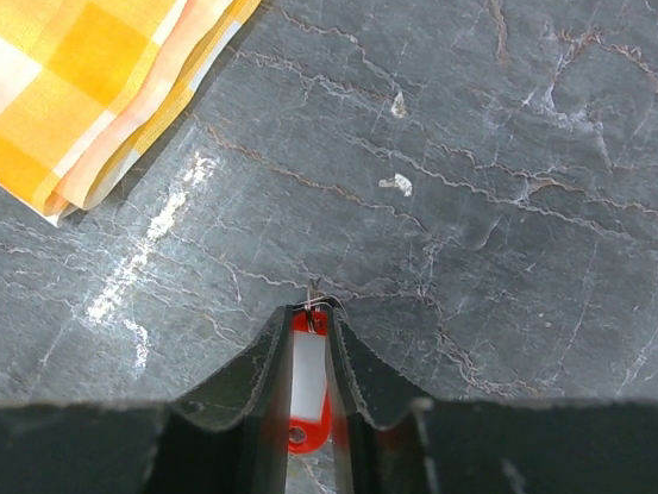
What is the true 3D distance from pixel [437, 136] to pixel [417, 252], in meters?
0.039
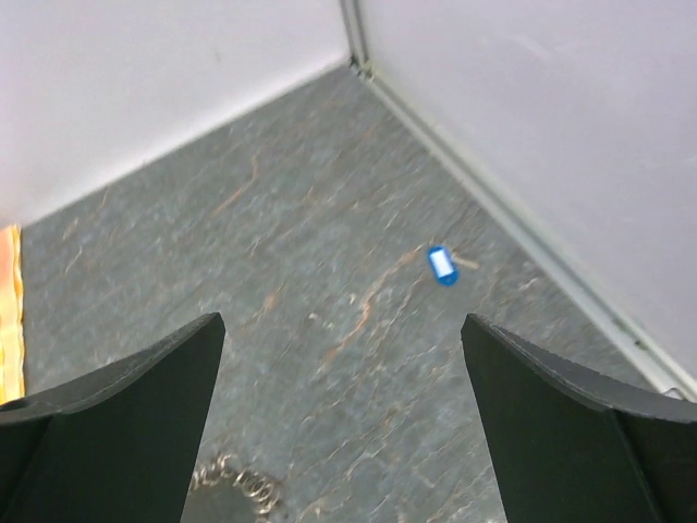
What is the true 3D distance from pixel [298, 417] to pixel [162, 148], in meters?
0.484
